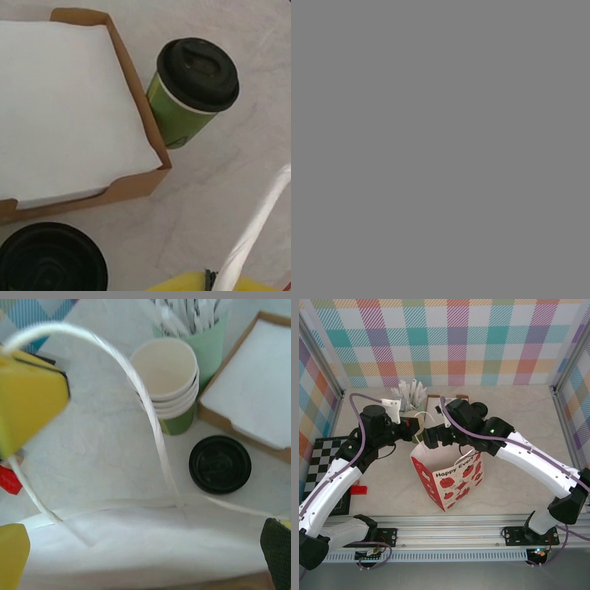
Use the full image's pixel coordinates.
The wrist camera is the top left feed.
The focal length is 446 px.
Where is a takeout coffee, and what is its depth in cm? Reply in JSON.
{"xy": [196, 89], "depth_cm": 41.6}
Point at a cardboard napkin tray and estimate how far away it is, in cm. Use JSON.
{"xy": [149, 184], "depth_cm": 44.2}
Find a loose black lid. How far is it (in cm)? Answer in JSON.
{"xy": [45, 280], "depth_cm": 35.3}
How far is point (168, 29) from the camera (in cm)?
63.9
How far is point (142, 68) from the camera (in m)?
0.569
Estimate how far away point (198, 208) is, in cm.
48.9
